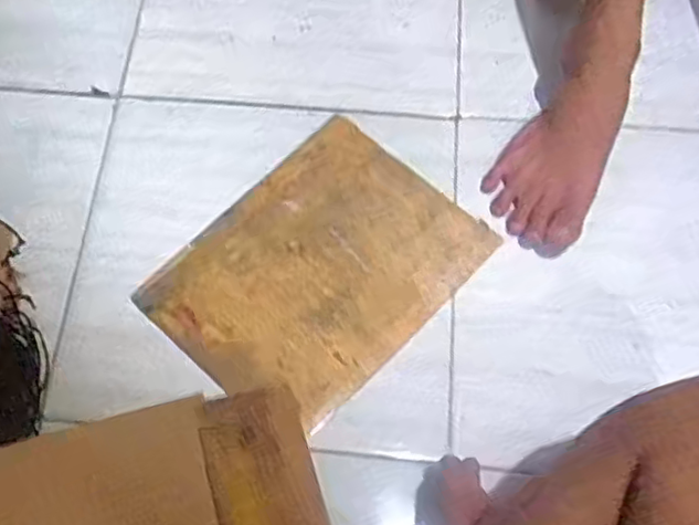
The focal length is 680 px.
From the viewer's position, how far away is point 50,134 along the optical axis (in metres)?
0.780

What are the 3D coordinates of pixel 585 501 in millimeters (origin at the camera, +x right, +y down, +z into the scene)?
(153, 162, 466)

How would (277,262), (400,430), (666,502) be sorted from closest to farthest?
(666,502) < (400,430) < (277,262)

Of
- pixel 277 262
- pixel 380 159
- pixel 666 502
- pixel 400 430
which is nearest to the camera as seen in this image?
pixel 666 502

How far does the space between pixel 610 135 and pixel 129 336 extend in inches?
21.70

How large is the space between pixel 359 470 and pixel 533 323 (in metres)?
0.231

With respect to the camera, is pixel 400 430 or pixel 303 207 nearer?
pixel 400 430

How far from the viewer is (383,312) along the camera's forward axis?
69.7 centimetres

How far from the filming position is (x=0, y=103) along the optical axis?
30.08 inches

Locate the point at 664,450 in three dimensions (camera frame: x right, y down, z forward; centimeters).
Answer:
(20.1, 12.7, 47.1)

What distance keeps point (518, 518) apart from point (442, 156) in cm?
45.3

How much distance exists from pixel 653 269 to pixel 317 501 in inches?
20.70

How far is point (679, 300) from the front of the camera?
0.746 meters

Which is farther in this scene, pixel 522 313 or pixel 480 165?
pixel 480 165

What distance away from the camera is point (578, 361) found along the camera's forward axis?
709 mm

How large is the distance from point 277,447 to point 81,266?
0.433 m

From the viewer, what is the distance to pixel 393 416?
2.141 feet

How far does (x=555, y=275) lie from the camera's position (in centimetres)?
73.7

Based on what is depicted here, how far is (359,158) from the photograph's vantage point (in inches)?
31.08

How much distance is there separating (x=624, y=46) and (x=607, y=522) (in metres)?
0.504

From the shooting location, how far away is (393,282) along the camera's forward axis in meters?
0.716

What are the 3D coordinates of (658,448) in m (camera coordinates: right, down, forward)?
(0.199, 0.126, 0.474)

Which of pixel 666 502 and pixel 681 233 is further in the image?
pixel 681 233
